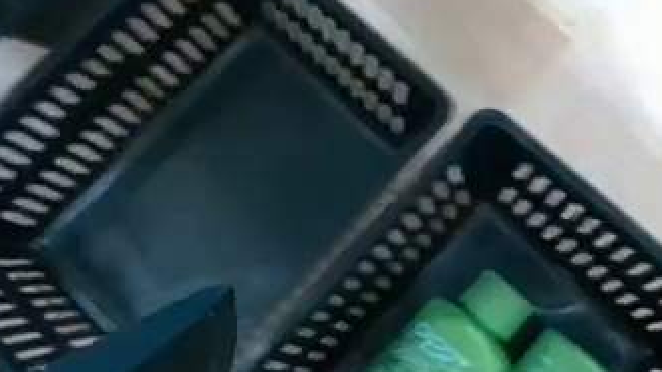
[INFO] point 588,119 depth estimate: 247 millimetres.
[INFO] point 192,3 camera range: 250 millimetres.
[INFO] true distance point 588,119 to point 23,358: 213 millimetres.
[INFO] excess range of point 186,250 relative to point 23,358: 46 millimetres.
